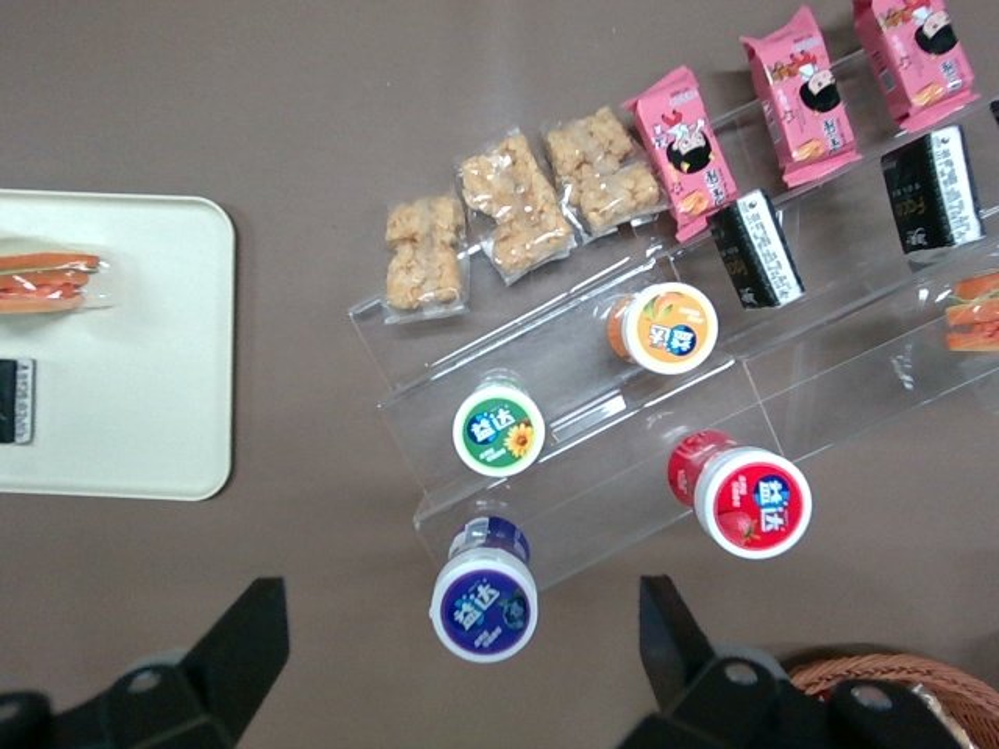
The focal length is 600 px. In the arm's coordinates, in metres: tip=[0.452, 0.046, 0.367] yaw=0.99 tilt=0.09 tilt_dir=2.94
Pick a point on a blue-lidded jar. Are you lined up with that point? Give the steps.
Blue-lidded jar: at (486, 599)
Where the gripper would land: (503, 448)
Offset right in the picture ≈ -0.007 m
Offset up in the picture ≈ -0.066 m
Picture right, in the arm's axes = (cos(yaw), sin(yaw)) = (cos(0.99), sin(0.99)) = (0.549, 0.836)
Picture up, in the arm's axes = (-sin(yaw), cos(yaw)) = (-0.836, 0.549)
Move = offset right * picture right + offset up * picture up = -0.007 * (0.549, 0.836) + (-0.066) * (-0.836, 0.549) = (0.051, -0.042) m
Target = tip + move = (0.452, 0.046) + (0.051, -0.042) = (0.503, 0.004) m
Distance to move = sqrt(0.051^2 + (-0.042)^2) = 0.066 m
Lined up (within 0.02 m)? 0.066 >= 0.02, so no
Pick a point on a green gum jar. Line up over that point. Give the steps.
Green gum jar: at (500, 429)
Where the gripper would land: (503, 448)
Offset right in the picture ≈ -0.001 m
Offset up in the picture ≈ 0.011 m
Picture right, in the arm's axes = (cos(yaw), sin(yaw)) = (cos(0.99), sin(0.99)) = (0.549, 0.836)
Picture up, in the arm's axes = (-sin(yaw), cos(yaw)) = (-0.836, 0.549)
Move = offset right * picture right + offset up * picture up = -0.001 * (0.549, 0.836) + 0.011 * (-0.836, 0.549) = (-0.010, 0.005) m
Target = tip + move = (0.452, 0.046) + (-0.010, 0.005) = (0.442, 0.051) m
Distance to move = sqrt((-0.010)^2 + 0.005^2) = 0.011 m
Lined up before moving (within 0.02 m)? 0.011 < 0.02, so yes
